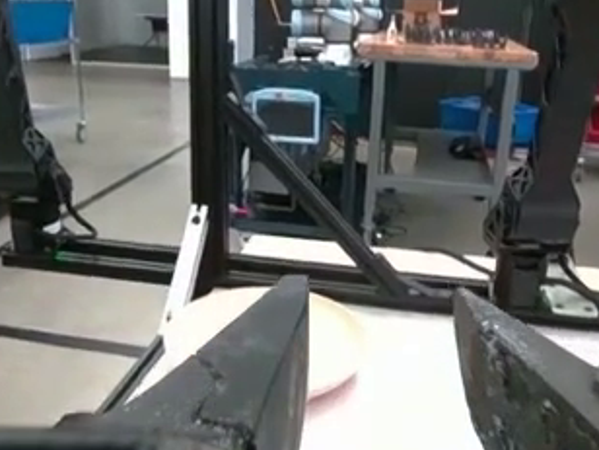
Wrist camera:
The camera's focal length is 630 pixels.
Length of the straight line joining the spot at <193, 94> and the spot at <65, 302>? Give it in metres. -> 1.919 m
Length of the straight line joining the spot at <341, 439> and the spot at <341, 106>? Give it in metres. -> 2.099 m
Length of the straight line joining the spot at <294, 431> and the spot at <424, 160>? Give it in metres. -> 2.922 m
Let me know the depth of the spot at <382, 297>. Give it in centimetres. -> 69.7 cm
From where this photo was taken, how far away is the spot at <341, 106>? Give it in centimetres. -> 249.2 cm
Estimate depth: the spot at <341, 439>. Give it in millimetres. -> 498 mm
